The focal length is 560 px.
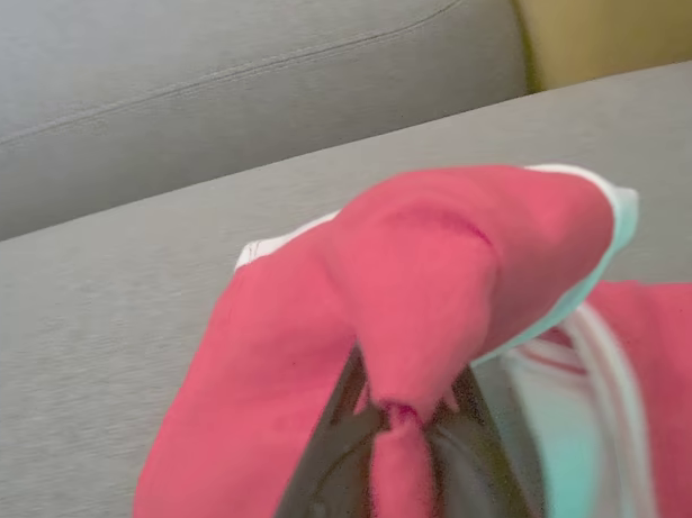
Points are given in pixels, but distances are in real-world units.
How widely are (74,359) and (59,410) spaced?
2.5 cm

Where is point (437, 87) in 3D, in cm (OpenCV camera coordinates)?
(7.1, -13.3, 43.5)

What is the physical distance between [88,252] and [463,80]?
293 millimetres

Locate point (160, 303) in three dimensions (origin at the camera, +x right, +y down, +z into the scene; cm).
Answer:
(-8.4, 2.1, 26.2)

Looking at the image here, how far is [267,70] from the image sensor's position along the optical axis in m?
0.417

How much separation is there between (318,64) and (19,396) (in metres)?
0.292

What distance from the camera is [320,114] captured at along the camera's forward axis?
1.439 feet

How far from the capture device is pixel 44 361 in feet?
0.862

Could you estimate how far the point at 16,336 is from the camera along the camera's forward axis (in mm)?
280

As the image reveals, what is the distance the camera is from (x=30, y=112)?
406mm

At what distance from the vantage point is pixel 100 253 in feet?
0.990

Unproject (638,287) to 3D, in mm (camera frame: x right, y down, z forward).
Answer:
(103, 10, 186)

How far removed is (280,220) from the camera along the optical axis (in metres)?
0.274

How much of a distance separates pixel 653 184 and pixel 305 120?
278 millimetres

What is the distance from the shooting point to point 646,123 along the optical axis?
251 mm

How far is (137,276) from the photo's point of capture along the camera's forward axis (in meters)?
0.280
